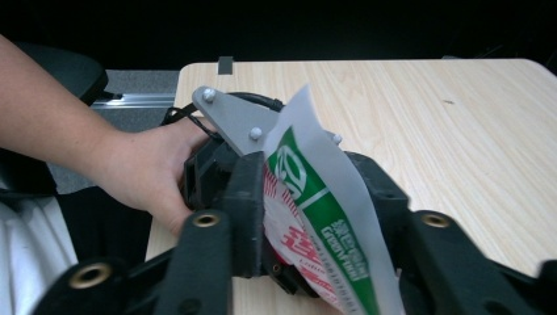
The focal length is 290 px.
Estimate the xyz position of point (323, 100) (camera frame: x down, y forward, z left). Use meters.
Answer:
(-0.077, 0.386, -0.062)

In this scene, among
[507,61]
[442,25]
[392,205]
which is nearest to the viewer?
[392,205]

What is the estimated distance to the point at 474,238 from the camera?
26.7 centimetres

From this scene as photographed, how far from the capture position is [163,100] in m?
1.222

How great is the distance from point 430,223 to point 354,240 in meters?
0.020

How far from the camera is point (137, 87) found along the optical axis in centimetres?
128.0

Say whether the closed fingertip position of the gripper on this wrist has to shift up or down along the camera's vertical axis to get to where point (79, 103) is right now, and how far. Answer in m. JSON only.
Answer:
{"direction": "up", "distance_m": 0.048}

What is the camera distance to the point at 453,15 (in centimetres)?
120.2

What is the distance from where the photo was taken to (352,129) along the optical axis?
35.2 cm

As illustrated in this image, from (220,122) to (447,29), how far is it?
145.6 centimetres

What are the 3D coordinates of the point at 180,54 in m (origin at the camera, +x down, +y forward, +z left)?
(-0.425, 1.175, 0.402)

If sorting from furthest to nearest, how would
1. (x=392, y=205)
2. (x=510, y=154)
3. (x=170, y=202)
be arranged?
(x=510, y=154)
(x=170, y=202)
(x=392, y=205)

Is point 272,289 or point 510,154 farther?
point 510,154

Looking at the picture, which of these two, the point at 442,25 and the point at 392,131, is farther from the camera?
the point at 442,25

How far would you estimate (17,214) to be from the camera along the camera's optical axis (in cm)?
29.1

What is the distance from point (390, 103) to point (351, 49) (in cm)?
93.8

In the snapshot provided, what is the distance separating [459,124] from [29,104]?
1.465ft

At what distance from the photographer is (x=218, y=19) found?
1.068 m

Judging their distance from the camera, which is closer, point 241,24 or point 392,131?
point 392,131

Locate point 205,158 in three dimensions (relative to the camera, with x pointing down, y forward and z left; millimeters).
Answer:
(1, 169, 43)

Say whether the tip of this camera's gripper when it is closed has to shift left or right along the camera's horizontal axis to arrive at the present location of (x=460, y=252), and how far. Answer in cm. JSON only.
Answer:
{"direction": "right", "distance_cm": 2.8}

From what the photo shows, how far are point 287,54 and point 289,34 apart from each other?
0.085m

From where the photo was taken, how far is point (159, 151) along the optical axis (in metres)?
0.195

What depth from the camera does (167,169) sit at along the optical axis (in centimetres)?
19.0

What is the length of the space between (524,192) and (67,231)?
1.639 ft

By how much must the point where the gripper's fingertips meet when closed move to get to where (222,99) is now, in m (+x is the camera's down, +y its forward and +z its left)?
(-0.036, 0.031, 0.037)

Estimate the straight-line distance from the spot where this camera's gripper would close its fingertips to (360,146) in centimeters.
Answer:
24.0
